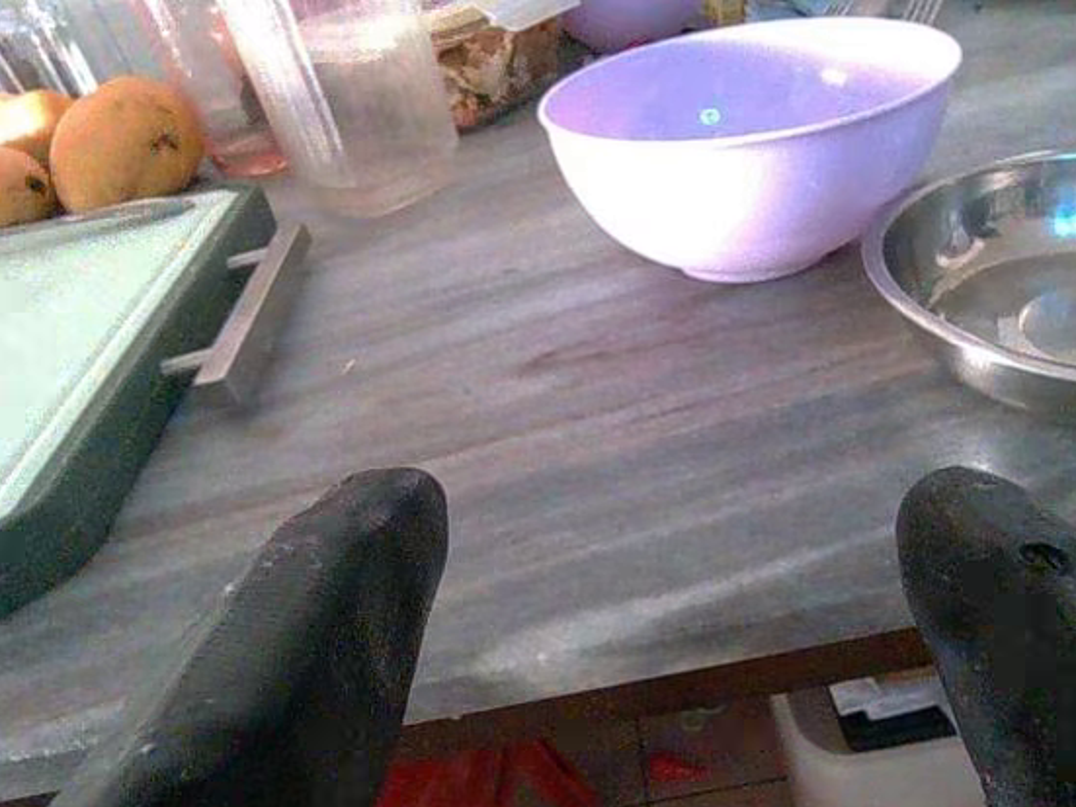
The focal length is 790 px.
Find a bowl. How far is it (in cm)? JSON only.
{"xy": [756, 139], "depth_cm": 20.6}
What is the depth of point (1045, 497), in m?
0.176
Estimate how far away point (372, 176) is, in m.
0.378
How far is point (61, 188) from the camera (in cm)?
41.0
